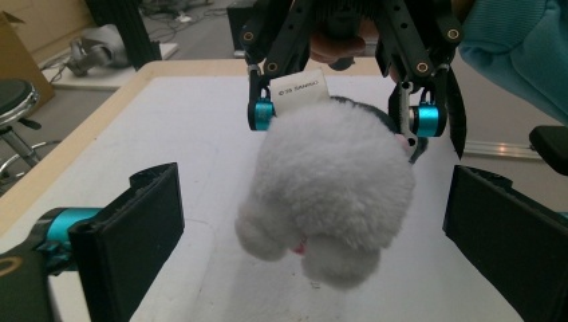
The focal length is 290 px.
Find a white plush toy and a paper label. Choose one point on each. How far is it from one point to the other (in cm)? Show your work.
White plush toy: pixel (324, 207), depth ≈ 7.9 cm
Paper label: pixel (299, 90), depth ≈ 9.3 cm
Offset in the image plane ≈ 3.6 cm
Depth offset = 9.3 - 7.9 = 1.4 cm
Distance = √(offset in the image plane² + depth offset²) = √(3.6² + 1.4²) = 3.9 cm
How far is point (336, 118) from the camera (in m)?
0.081
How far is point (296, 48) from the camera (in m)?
0.149
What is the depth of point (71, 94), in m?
1.957
